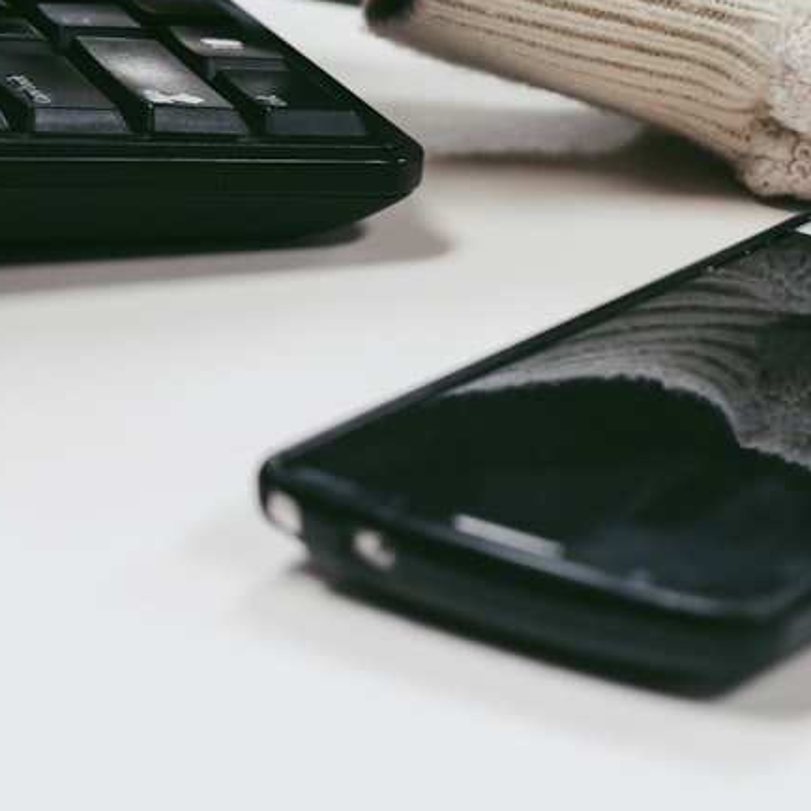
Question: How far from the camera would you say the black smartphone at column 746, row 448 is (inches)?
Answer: 16.0 in.

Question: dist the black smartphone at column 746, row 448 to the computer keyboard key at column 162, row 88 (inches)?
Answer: 4.9 in.

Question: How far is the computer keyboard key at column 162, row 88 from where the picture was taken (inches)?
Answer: 19.1 in.

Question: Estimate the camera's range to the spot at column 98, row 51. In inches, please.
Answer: 19.5 in.

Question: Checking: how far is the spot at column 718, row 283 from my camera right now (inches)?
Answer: 18.0 in.

